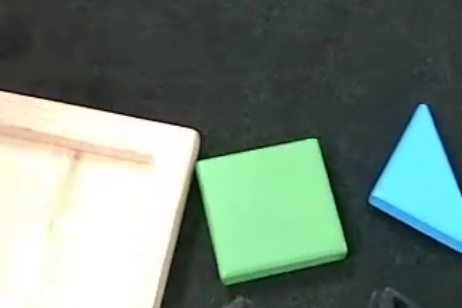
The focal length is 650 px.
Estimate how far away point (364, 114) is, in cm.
20.3
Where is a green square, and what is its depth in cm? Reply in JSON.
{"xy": [269, 203], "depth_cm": 18.2}
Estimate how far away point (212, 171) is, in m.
0.184
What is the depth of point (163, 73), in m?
0.204
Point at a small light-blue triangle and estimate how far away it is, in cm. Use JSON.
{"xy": [416, 191], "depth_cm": 18.6}
